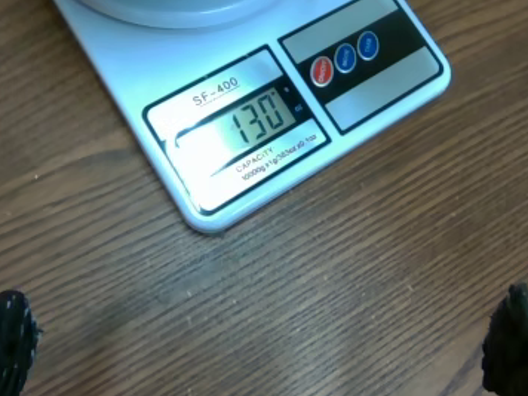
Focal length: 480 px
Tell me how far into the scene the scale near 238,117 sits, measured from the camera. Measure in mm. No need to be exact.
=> Approximately 218mm.
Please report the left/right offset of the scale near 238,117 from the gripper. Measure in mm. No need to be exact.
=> 14mm left, more or less.
